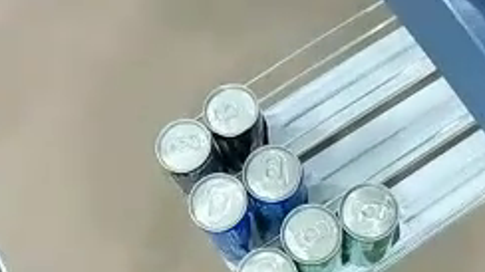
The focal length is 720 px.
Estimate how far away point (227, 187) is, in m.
0.610
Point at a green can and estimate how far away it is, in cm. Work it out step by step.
Pixel: (368, 209)
Opposite edges: (342, 224), (398, 224)
Apparent span = 398 - 342 = 56 px
Physical span: about 4.7 cm
Depth = focal length * physical span / apparent span = 720 * 4.7 / 56 = 60.4 cm
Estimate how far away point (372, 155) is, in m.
0.761
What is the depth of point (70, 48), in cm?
80.9
